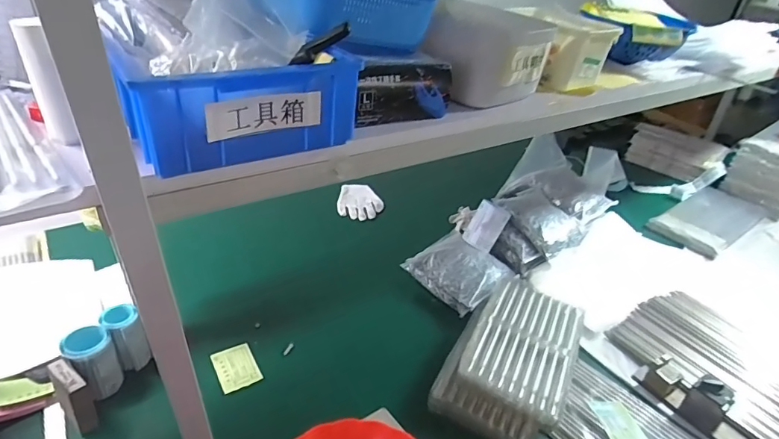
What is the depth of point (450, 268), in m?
0.98
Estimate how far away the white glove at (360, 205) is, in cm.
130.0
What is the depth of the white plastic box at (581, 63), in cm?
71.7
